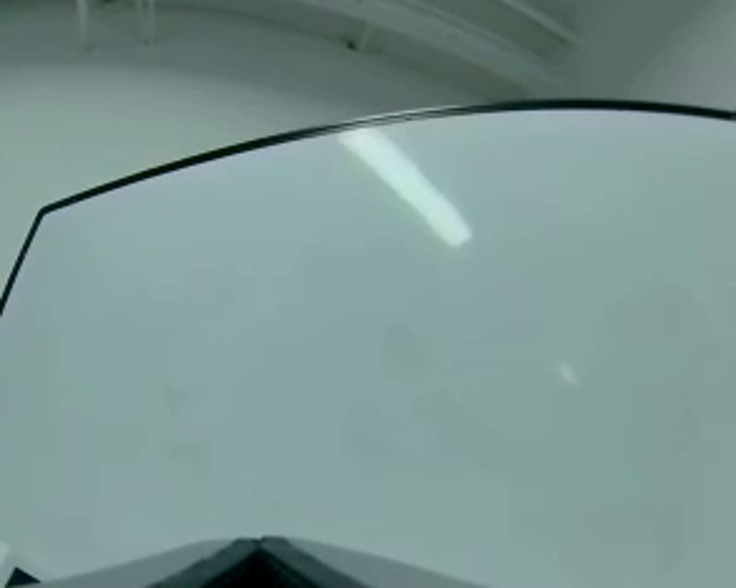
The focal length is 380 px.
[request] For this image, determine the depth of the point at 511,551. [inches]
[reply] 9.4 in.
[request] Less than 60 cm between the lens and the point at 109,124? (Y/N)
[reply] N.
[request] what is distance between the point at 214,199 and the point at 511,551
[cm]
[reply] 47.3 cm.
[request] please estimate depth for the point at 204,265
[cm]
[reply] 39.6 cm.
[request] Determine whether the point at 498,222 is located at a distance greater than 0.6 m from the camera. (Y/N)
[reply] N.
